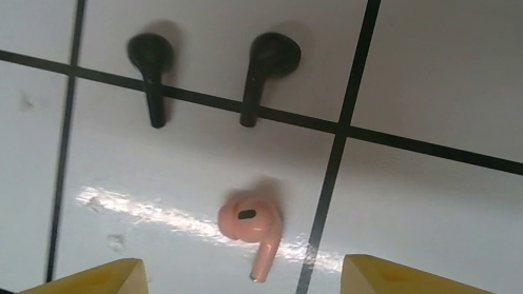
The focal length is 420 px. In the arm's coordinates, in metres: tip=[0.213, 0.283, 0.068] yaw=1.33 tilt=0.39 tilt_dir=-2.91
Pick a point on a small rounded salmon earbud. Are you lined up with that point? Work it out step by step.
Small rounded salmon earbud: at (251, 220)
Where the gripper would land: (267, 211)
Gap right in the image ≈ -0.005 m
Gap up in the image ≈ -0.003 m
Image right, in the arm's axes = (cos(yaw), sin(yaw)) = (cos(1.33), sin(1.33)) = (0.238, 0.971)
Image up, in the arm's axes = (-sin(yaw), cos(yaw)) = (-0.971, 0.238)
Move = gap right · image right + gap up · image up = -0.005 · (0.238, 0.971) + (-0.003) · (-0.971, 0.238) = (0.002, -0.006) m
New position = tip + move = (0.213, 0.283) + (0.002, -0.006) = (0.215, 0.277) m
Length of the move = √(0.002² + (-0.006)²) = 0.006 m
Lined up (within 0.02 m)? 0.006 < 0.02, so yes
